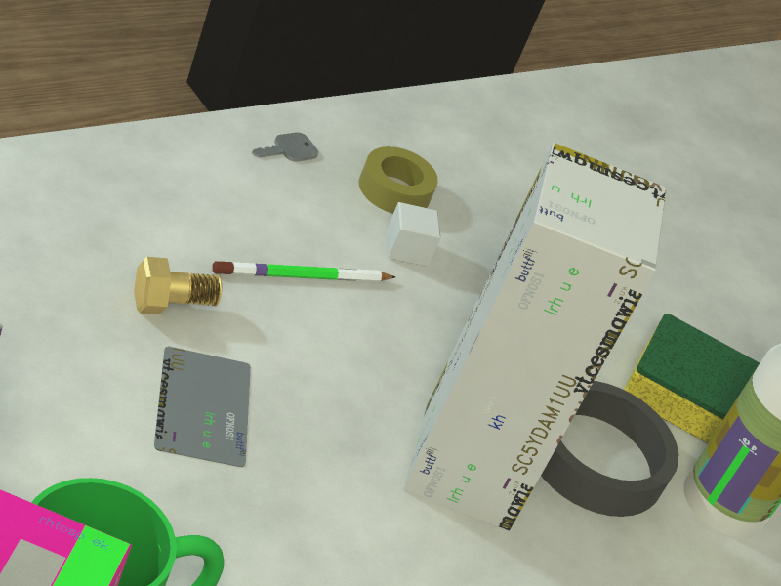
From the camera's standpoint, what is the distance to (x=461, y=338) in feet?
3.352

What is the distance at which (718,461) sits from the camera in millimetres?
1057

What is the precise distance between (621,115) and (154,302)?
0.520 meters

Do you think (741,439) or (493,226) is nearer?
(741,439)

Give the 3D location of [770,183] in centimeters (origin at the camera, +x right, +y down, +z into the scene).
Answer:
(31.3, -9.0, 140.3)

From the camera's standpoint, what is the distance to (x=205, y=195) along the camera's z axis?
3.796 ft

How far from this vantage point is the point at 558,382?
36.98 inches

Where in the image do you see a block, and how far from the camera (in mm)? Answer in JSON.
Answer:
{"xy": [413, 234], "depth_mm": 1156}

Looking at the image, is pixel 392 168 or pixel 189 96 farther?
pixel 189 96

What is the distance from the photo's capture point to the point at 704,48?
3.574 meters

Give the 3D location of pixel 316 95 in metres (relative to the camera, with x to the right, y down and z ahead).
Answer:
(-0.126, -0.338, 2.914)

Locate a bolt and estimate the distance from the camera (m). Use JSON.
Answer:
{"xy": [172, 287], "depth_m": 1.046}

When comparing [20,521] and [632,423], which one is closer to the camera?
[20,521]

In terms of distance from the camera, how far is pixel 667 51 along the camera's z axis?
11.529 feet

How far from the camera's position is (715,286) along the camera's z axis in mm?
1269

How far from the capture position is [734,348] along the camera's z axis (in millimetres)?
1221

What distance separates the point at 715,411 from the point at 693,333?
0.071 meters

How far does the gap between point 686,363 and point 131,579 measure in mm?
446
